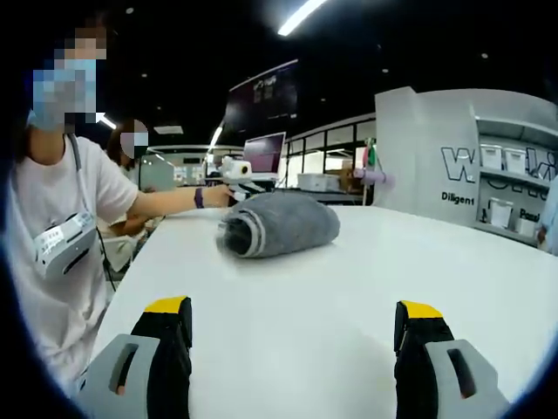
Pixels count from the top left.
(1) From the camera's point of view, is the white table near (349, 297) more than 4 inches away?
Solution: yes
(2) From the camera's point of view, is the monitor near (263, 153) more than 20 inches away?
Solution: yes
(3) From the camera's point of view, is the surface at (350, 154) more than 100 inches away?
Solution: yes
